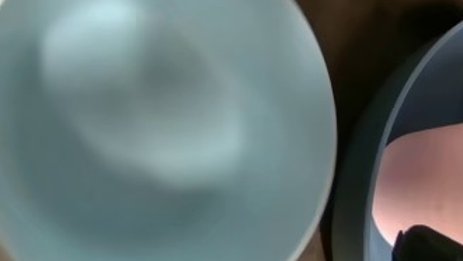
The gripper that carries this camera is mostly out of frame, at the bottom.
For alignment with the light blue cup at (148, 117), the direction of travel is left.
